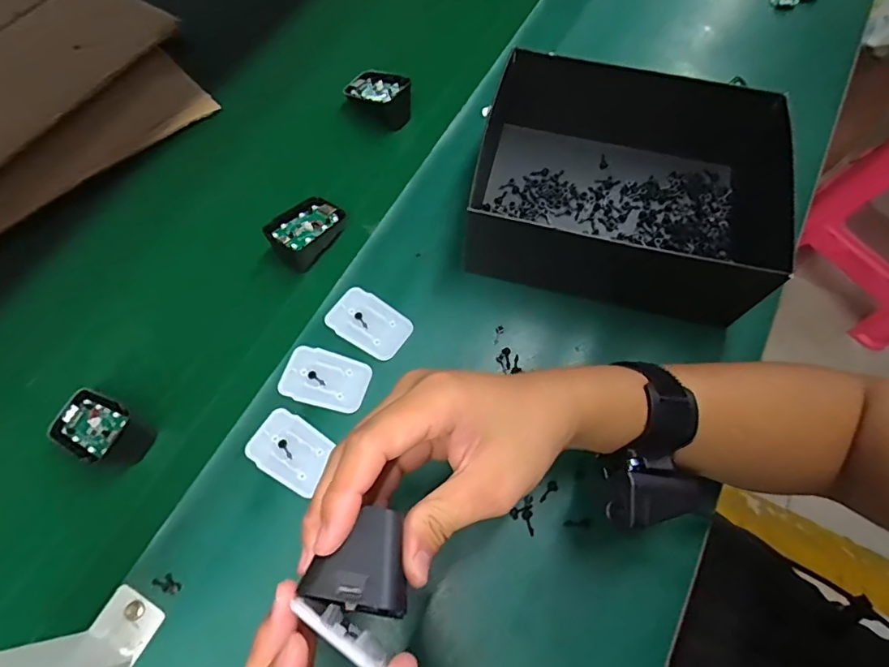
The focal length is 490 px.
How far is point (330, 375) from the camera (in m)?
0.39
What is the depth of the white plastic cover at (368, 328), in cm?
41.6
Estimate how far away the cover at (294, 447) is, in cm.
37.2
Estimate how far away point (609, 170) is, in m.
0.39
